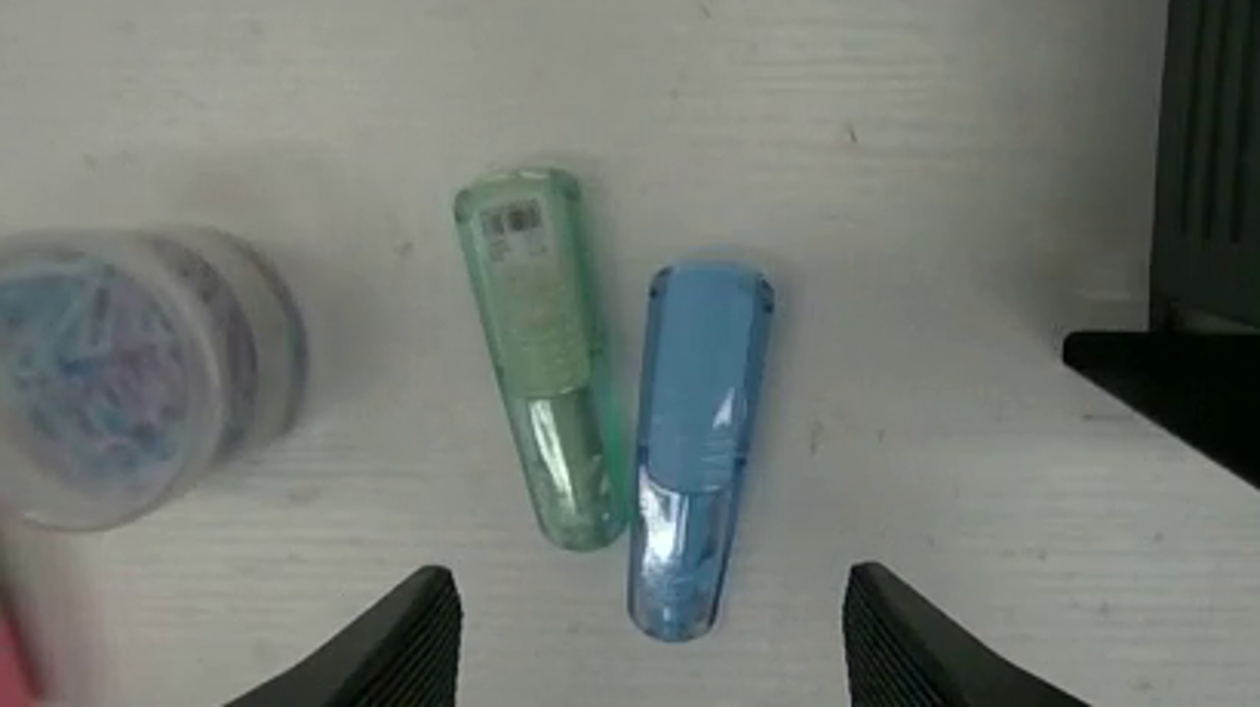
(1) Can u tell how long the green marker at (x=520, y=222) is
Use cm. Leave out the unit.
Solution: 8.4
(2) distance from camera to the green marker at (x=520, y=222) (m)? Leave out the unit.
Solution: 0.258
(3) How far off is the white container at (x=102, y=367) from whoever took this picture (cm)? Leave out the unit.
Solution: 23.3
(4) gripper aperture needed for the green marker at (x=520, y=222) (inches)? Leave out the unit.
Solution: 1.0
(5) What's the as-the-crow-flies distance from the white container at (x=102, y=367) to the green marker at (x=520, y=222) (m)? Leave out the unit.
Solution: 0.088
